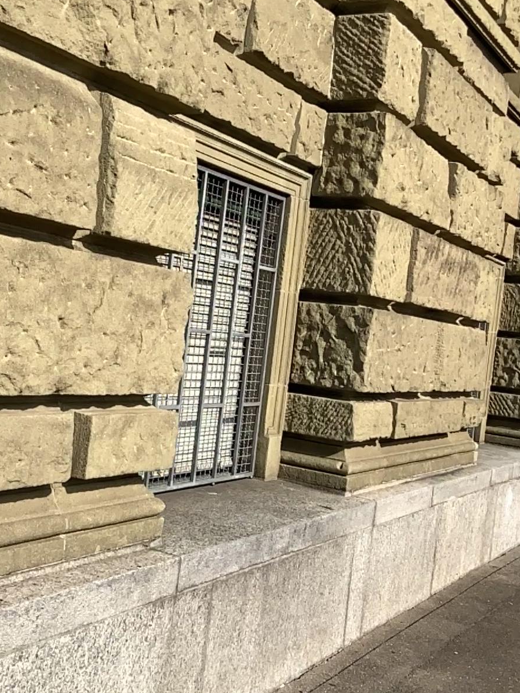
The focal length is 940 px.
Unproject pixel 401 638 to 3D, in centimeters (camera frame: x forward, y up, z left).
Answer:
(492, -154, -74)

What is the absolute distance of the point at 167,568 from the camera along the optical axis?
3228mm

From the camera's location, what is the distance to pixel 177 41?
327 centimetres

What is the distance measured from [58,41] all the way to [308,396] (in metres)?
2.65

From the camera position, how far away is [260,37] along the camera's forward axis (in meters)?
4.30

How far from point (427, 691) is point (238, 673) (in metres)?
0.96

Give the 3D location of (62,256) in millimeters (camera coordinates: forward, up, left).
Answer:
(2783, 267, 584)

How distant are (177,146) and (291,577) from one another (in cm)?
200

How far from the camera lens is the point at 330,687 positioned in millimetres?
4152

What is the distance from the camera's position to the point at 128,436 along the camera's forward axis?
3.21m

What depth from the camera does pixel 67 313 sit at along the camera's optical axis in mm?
2844

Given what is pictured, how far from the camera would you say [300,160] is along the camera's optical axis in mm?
4946

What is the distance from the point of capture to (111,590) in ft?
9.75

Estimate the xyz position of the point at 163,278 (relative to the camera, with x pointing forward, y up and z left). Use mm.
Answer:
(3207, 232, 328)

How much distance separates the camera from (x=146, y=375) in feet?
10.6

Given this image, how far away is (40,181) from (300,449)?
2652 millimetres
